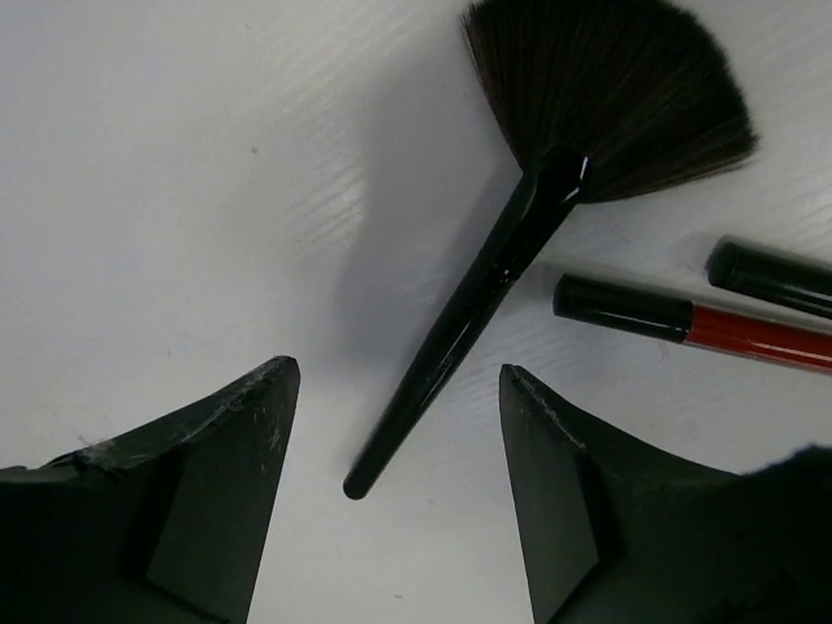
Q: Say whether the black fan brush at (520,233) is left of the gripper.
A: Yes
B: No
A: B
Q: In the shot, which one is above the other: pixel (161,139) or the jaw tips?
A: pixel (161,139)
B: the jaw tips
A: A
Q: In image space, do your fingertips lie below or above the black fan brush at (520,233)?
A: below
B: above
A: A
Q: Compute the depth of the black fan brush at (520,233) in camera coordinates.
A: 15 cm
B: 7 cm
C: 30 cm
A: A
